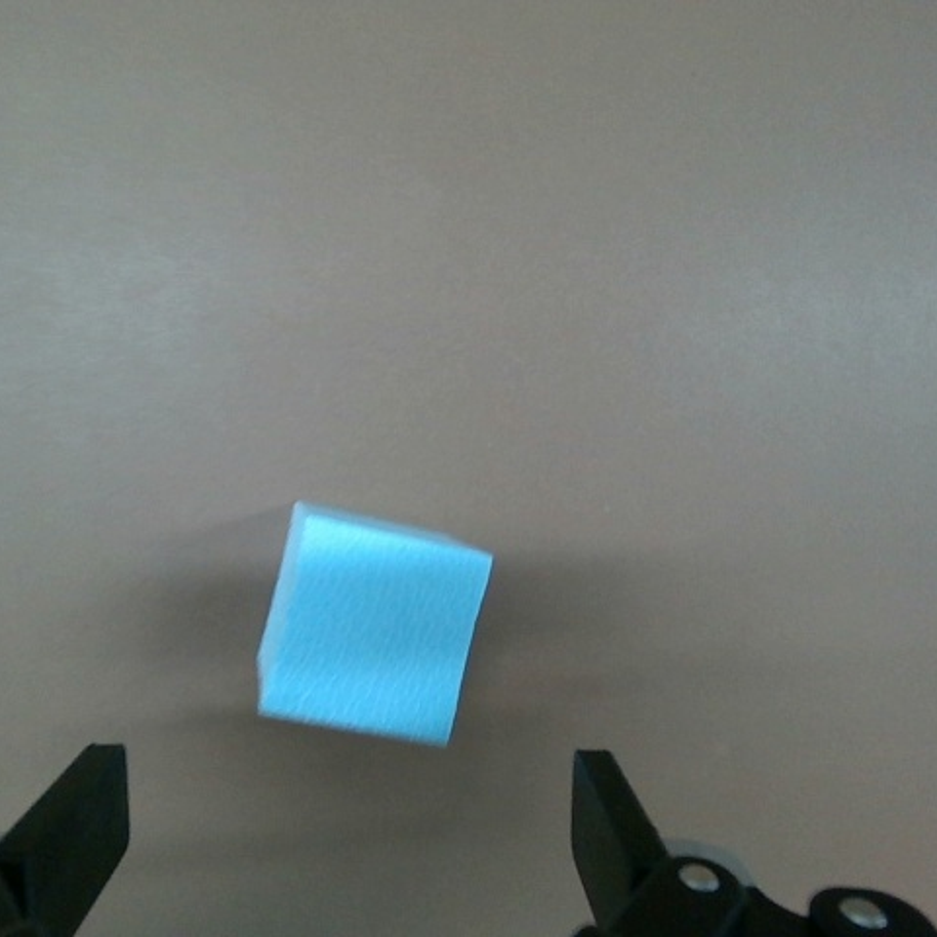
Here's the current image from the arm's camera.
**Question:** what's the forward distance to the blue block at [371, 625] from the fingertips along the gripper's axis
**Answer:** The forward offset of the blue block at [371, 625] from the gripper's fingertips along the gripper's axis is 5.0 centimeters.

